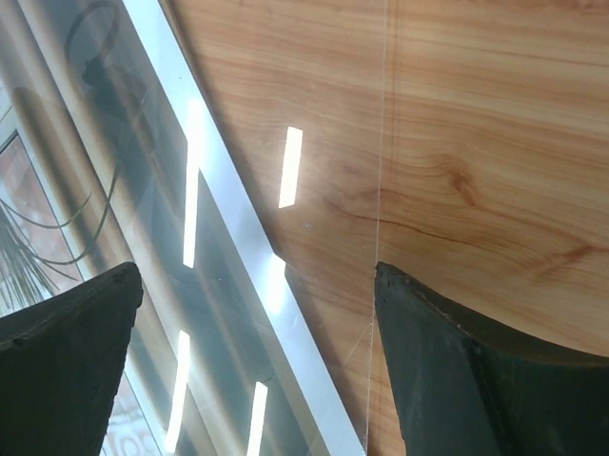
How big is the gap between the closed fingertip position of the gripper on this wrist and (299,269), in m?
0.024

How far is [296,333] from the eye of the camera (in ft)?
0.566

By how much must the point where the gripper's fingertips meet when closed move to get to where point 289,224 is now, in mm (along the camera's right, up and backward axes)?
(12, 19, -15)

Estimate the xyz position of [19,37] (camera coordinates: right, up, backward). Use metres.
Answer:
(-0.155, 0.104, -0.207)

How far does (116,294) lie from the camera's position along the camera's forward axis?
12.3 centimetres

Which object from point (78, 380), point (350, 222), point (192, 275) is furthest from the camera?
point (192, 275)

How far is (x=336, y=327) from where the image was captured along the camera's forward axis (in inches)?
6.50

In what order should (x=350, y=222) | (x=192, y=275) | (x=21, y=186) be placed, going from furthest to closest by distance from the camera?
(x=21, y=186) → (x=192, y=275) → (x=350, y=222)

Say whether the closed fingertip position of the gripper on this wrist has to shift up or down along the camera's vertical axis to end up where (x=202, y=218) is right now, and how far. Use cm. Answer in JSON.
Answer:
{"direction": "up", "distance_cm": 2.2}

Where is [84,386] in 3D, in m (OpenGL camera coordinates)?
(-0.058, -0.041, -0.101)

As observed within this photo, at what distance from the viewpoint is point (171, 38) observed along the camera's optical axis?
0.167m

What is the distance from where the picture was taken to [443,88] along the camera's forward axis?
131 mm

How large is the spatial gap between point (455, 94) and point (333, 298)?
0.277ft

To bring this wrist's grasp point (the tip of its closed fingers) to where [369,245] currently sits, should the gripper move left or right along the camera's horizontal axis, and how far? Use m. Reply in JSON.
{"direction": "right", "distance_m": 0.042}

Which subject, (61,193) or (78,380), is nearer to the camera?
(78,380)

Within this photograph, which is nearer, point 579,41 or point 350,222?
point 579,41

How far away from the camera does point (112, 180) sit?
19.9 centimetres

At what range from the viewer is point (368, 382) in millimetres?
164

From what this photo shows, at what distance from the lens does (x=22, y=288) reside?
26.0 cm

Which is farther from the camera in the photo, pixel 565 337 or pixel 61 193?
pixel 61 193

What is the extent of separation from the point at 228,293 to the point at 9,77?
18.1 cm

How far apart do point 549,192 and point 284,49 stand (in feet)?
0.324

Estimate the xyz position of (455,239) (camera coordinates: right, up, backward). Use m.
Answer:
(0.049, -0.004, -0.140)

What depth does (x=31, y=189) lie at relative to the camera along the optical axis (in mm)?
231

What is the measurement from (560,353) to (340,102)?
0.103 m

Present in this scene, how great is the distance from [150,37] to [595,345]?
0.649ft

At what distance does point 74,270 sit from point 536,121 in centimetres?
23.5
